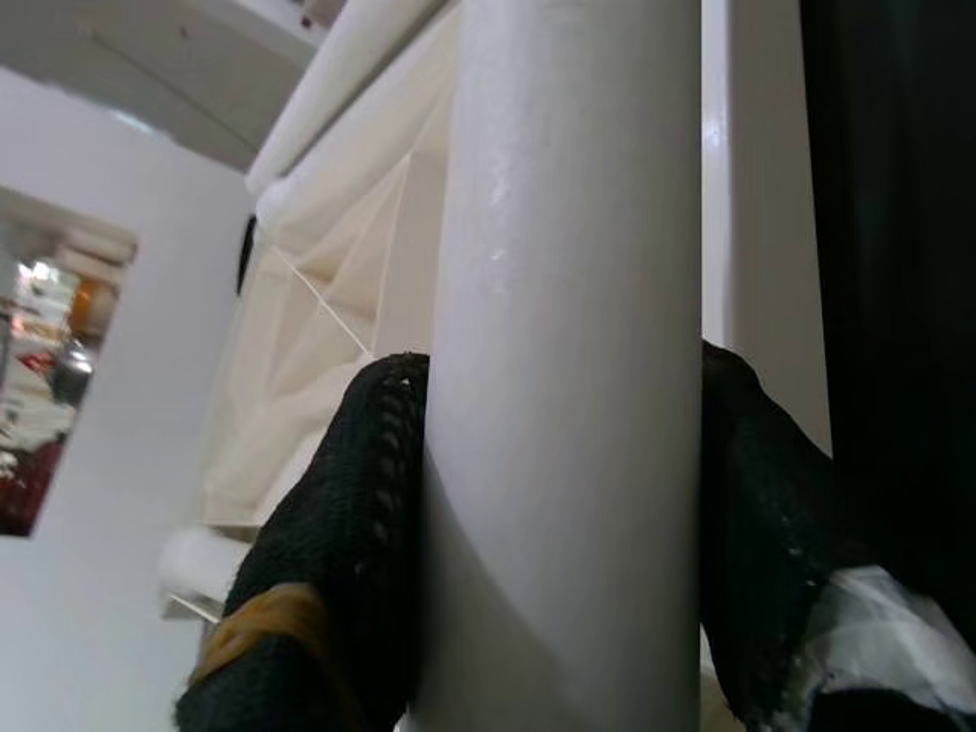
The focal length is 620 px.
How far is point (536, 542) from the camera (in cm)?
6.2
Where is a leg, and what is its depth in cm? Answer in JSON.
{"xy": [574, 353], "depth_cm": 6.5}
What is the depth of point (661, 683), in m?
0.064
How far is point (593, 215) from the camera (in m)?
0.067
